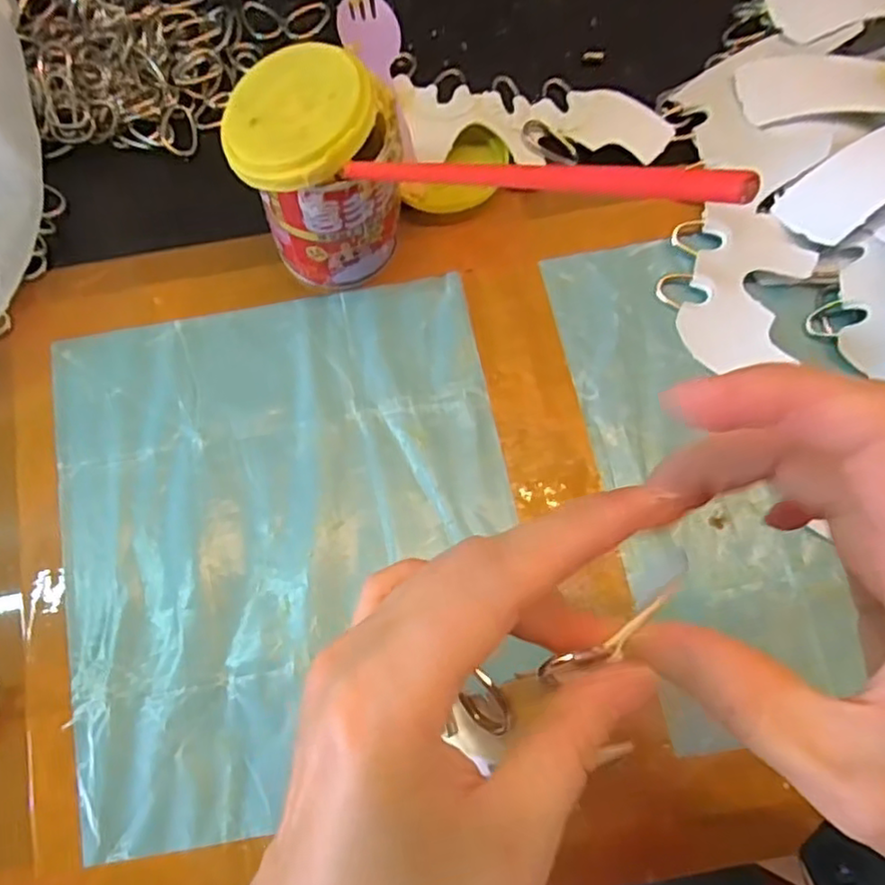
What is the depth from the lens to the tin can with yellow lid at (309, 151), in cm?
29.7
